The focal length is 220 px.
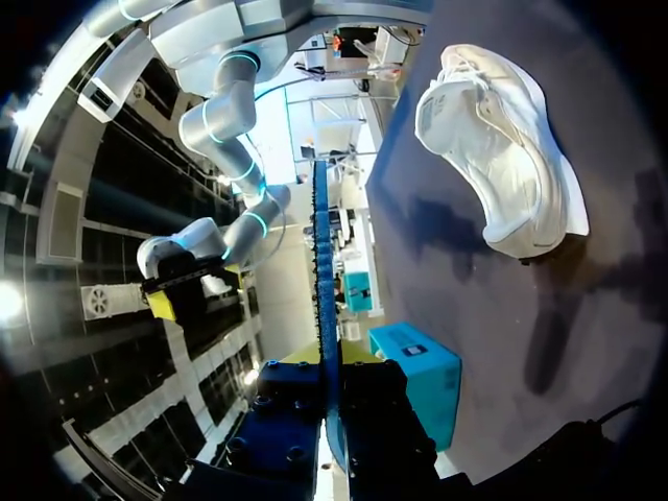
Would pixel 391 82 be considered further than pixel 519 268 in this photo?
Yes

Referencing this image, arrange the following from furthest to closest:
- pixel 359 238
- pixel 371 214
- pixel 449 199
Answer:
pixel 359 238
pixel 371 214
pixel 449 199

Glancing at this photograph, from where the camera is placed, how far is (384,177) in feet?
2.475

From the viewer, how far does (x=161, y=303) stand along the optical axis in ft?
0.553

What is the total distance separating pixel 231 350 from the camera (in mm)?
6464

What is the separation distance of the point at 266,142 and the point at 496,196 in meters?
2.118

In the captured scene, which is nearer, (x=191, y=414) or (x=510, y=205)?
(x=510, y=205)

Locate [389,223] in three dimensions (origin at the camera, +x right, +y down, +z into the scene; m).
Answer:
(0.212, -0.117, 0.786)

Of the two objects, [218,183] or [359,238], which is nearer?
[359,238]

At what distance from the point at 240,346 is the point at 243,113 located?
319.17 inches

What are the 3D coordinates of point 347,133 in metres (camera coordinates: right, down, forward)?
(0.250, -2.049, 3.284)

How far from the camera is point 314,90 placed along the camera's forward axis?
2.562 m

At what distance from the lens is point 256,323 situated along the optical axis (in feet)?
26.027

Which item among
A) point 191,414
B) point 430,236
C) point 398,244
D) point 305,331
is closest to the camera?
point 430,236

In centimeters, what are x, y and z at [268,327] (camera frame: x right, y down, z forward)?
(-239.5, 270.6, 782.7)

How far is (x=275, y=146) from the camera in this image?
1.860m

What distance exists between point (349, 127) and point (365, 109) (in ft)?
1.917

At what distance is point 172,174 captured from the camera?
461.0 centimetres

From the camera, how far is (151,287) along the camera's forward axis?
0.205 meters

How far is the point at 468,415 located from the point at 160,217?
6.234 meters

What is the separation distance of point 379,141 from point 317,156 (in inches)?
51.75

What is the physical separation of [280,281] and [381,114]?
6339 mm

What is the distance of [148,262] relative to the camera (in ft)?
0.905
